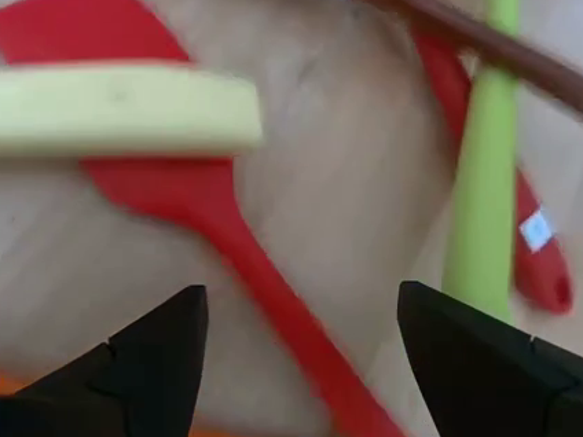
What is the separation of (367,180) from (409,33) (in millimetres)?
51

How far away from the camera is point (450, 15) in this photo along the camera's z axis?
0.412 ft

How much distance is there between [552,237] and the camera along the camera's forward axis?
0.470ft

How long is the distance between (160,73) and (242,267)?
0.165ft

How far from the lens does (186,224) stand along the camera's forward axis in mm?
108

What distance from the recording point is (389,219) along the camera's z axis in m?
0.135

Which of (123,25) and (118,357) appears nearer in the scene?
(118,357)

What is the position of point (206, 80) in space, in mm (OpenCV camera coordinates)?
(-20, -32, 102)

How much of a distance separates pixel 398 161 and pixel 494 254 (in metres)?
0.039

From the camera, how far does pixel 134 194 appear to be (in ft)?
0.338

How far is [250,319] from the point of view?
0.375 feet

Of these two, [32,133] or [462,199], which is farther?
[462,199]

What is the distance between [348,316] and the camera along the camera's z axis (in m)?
0.126

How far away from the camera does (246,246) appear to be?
0.112 metres

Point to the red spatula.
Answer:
[186,175]

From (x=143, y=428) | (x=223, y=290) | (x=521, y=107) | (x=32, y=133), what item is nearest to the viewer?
(x=143, y=428)

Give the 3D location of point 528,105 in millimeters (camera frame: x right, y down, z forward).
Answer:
(84, -40, 164)

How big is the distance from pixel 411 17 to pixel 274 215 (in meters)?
0.068
